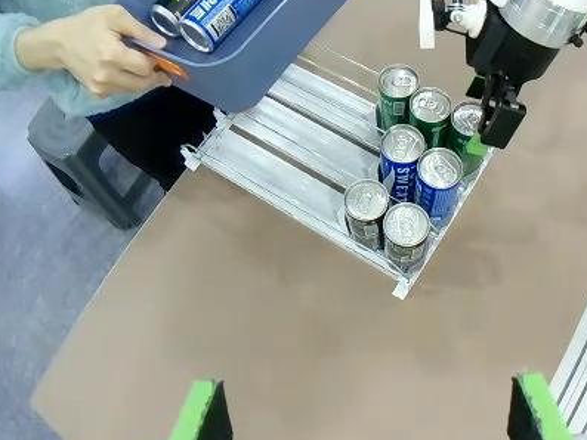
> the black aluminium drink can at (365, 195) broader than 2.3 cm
yep
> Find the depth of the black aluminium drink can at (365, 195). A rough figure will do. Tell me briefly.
Maybe 60 cm.
